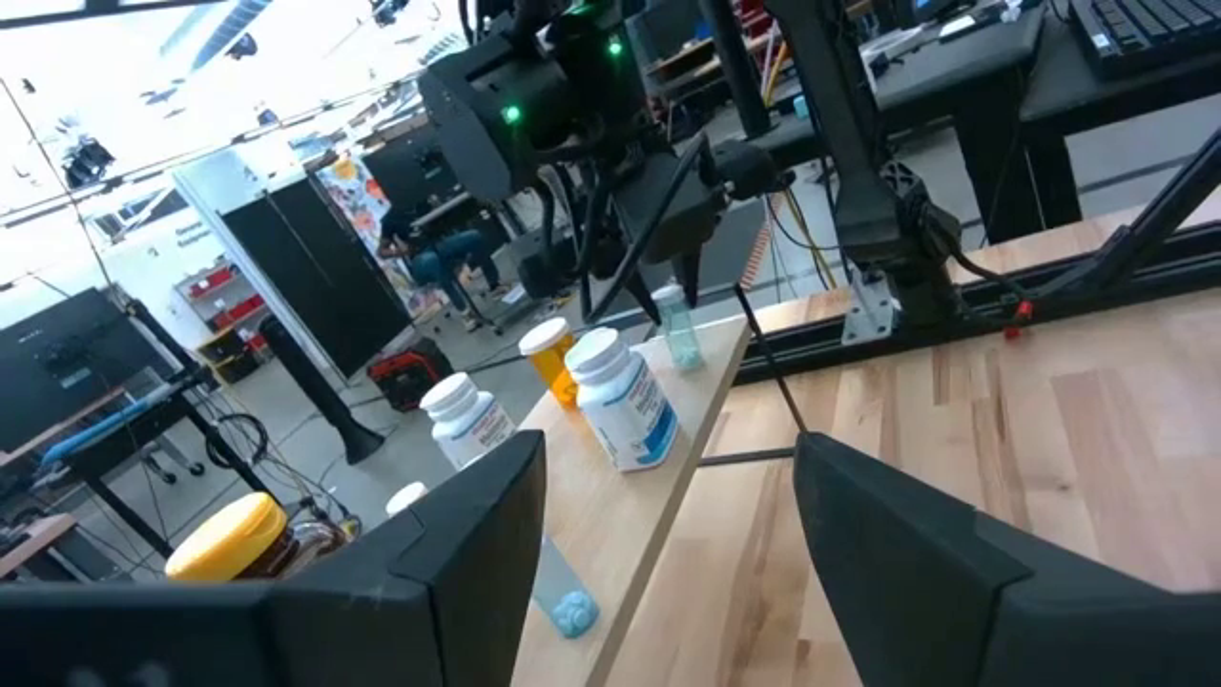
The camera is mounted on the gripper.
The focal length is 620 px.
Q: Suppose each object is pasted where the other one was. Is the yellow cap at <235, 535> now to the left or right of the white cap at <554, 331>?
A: right
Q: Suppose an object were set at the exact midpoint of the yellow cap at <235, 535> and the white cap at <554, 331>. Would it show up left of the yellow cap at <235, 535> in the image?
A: no
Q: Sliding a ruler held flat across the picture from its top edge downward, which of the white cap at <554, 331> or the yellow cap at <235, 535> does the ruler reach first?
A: the white cap
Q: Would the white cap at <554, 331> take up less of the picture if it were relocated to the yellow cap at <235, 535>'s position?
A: no
